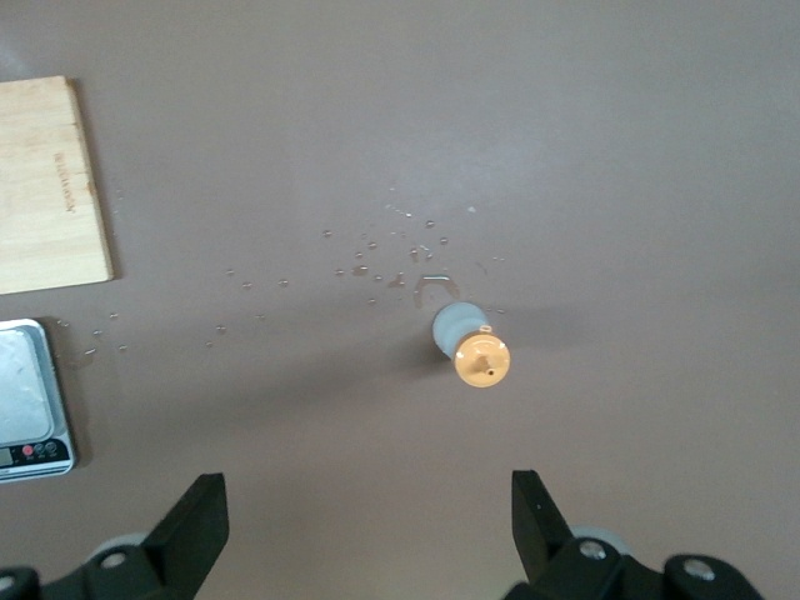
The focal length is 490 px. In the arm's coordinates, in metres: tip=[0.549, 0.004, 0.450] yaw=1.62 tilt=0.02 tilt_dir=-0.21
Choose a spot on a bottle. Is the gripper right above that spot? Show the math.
Bottle: pixel (473, 345)
Going straight down, the gripper lands at: (393, 299)
Gap right in the picture ≈ 0.078 m
Gap up in the picture ≈ -0.025 m
Picture right, in the arm's axes = (cos(yaw), sin(yaw)) = (cos(1.62), sin(1.62)) = (-0.049, 0.999)
Picture up, in the arm's axes = (-sin(yaw), cos(yaw)) = (-0.999, -0.049)
Move = gap right * picture right + gap up * picture up = 0.078 * (-0.049, 0.999) + (-0.025) * (-0.999, -0.049) = (0.021, 0.079) m
New position = tip + move = (0.549, 0.004) + (0.021, 0.079) = (0.570, 0.083) m
Length of the move = sqrt(0.021^2 + 0.079^2) = 0.082 m
Lined up (within 0.02 m)? 0.082 >= 0.02, so no
